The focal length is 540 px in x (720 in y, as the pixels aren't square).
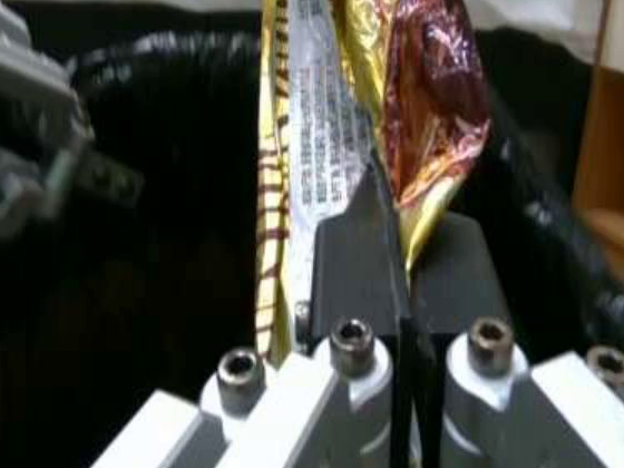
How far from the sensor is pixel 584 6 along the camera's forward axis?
85.8cm

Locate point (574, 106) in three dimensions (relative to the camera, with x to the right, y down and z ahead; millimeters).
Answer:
(486, -177, 972)

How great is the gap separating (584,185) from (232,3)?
71.0 centimetres

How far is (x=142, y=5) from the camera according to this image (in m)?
0.612

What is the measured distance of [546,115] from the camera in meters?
0.951

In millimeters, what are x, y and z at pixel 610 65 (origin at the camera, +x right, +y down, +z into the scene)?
(518, -220, 904)

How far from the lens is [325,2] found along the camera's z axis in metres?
0.144

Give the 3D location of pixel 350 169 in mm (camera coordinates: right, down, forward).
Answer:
(10, -12, 139)

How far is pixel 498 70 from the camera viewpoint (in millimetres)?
876

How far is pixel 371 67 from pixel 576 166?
3.360ft

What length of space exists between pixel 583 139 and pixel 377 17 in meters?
0.979

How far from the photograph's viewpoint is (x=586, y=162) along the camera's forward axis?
97.5 centimetres

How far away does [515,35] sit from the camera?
86.6 centimetres

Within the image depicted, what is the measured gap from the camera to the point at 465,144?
0.122 metres

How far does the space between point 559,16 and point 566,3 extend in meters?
0.021

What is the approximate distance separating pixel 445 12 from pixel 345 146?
1.37 inches

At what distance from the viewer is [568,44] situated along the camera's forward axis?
87.2 centimetres
